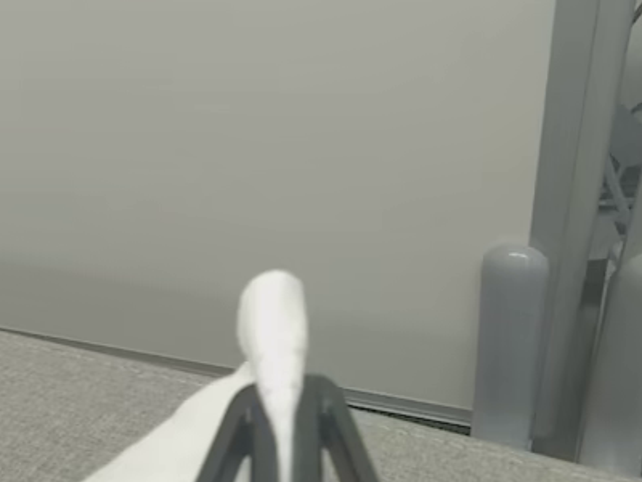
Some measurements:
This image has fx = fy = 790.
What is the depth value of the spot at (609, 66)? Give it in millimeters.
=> about 385 millimeters
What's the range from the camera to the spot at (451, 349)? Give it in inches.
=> about 20.6 inches
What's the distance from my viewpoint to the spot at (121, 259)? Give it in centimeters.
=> about 58.9 centimeters
